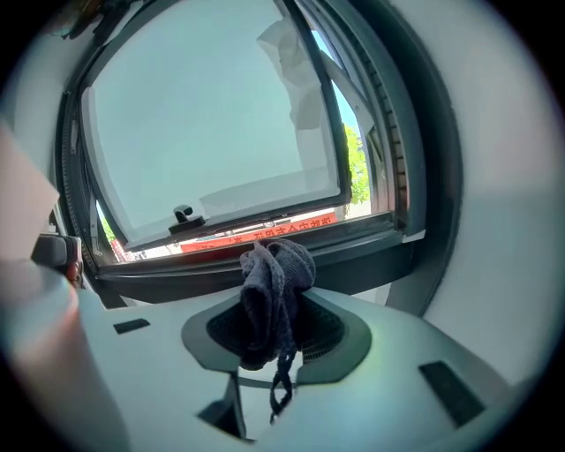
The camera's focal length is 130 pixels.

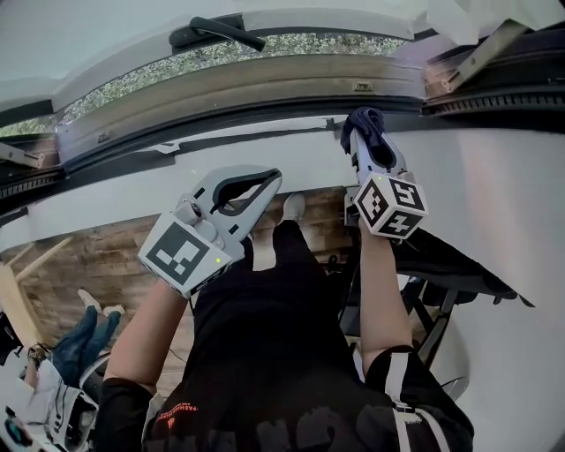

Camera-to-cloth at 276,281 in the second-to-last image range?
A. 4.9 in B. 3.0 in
B

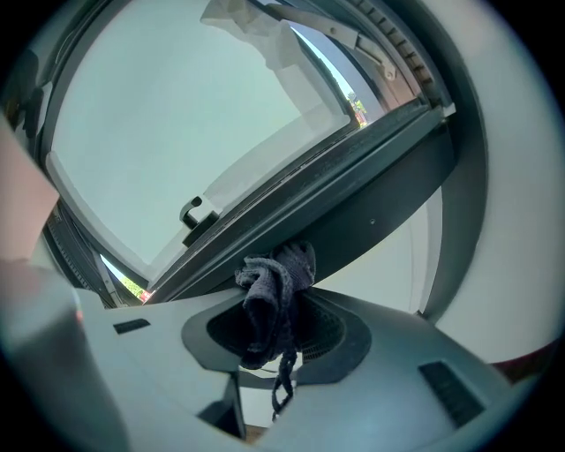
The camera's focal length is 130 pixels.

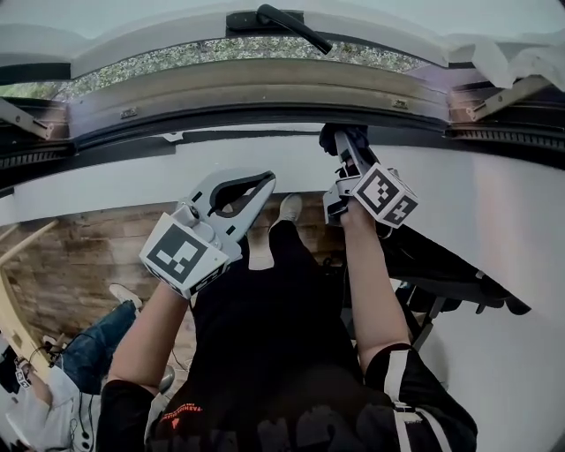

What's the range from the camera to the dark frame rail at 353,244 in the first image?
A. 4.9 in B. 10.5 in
A

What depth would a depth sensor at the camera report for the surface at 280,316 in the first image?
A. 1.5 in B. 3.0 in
B

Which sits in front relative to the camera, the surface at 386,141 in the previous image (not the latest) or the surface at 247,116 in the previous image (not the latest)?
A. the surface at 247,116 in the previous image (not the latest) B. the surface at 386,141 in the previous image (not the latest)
B

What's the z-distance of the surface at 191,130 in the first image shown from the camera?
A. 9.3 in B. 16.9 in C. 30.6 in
A

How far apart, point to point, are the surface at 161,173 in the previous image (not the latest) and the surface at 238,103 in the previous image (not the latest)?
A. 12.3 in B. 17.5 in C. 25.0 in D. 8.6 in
D

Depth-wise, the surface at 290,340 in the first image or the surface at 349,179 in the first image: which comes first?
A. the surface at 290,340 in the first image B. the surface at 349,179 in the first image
A

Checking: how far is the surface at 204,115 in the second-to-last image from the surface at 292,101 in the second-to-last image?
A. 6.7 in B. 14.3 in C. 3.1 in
A

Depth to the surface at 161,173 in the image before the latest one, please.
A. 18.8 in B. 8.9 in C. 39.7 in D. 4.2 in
B

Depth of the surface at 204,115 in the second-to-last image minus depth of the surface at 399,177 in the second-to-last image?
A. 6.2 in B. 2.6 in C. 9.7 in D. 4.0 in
D

